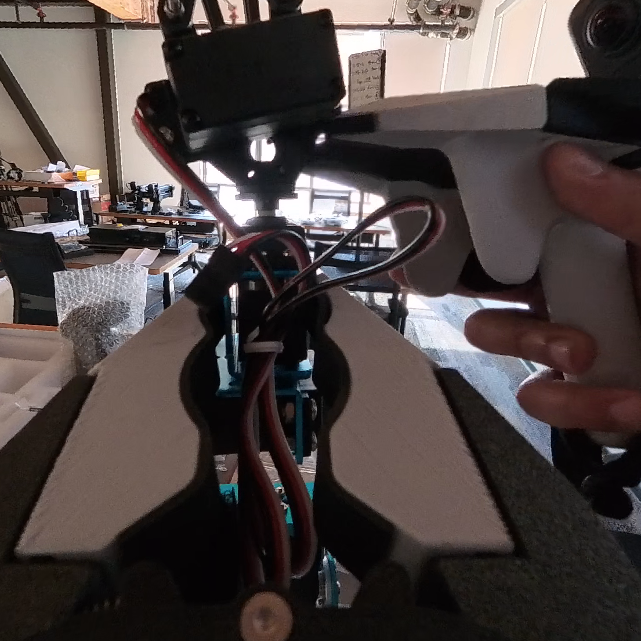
If you measured straight from pixel column 508, row 165 to pixel column 426, row 221 with a ruler, what would you get in mm?
Approximately 31 mm.
Looking at this photo, is pixel column 8, row 192 or pixel column 133, row 422 farther from where the picture was taken?
Pixel column 8, row 192.
Would you say pixel column 426, row 221 or pixel column 125, row 239 is farther from the camera?
Pixel column 125, row 239.
Please tell me the depth of pixel column 551, row 492 as seen from the camera. I need it in mm.
Approximately 75 mm.
Compute the depth of pixel column 402, row 180 in camera coordinates. I need it in mm.
Approximately 181 mm.
What's the z-distance of pixel column 508, row 165 from the camera in mm?
Approximately 156 mm.
dist pixel column 402, row 180 to pixel column 551, row 492 in mm?
Approximately 132 mm.
